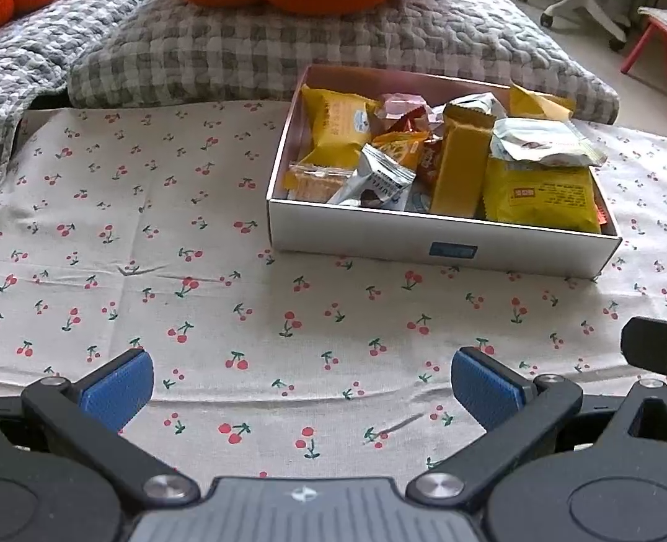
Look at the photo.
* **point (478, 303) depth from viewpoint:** 11.8 inches
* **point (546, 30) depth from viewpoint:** 58.8 inches
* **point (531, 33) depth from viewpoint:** 18.2 inches
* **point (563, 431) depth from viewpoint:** 3.3 inches
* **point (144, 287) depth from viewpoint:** 11.9 inches
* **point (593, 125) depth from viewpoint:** 18.0 inches
